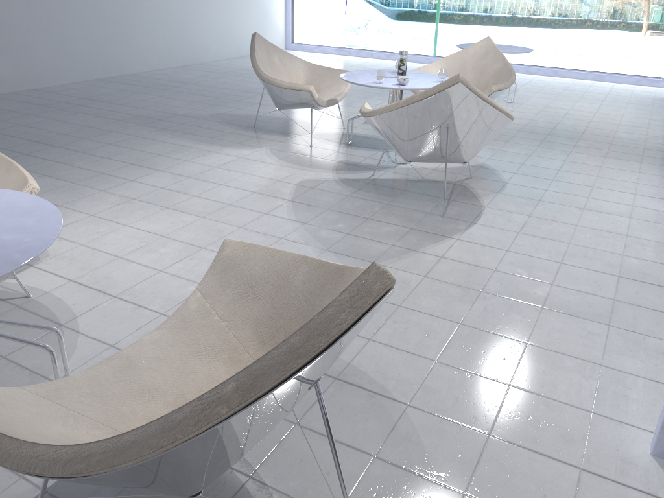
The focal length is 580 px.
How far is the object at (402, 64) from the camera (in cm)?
411.4
